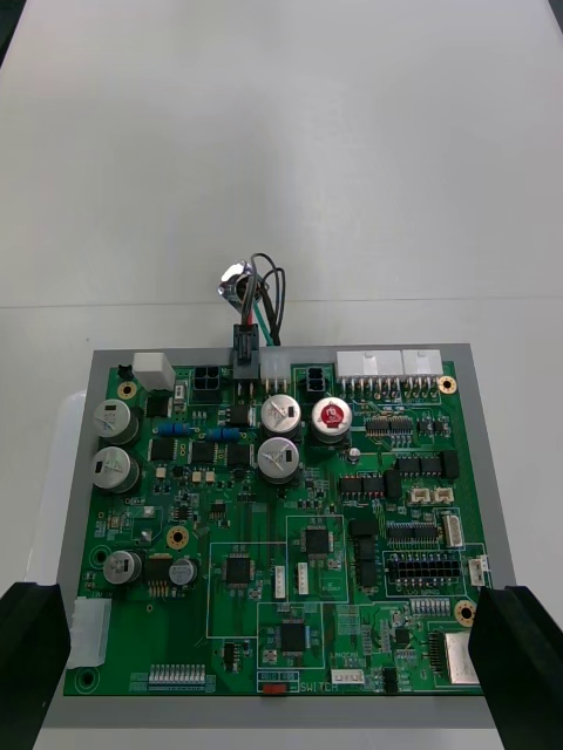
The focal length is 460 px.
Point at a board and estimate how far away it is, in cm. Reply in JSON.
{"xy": [378, 592], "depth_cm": 19.0}
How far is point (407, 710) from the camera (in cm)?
17.3
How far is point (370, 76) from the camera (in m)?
0.56
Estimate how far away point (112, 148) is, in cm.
51.2
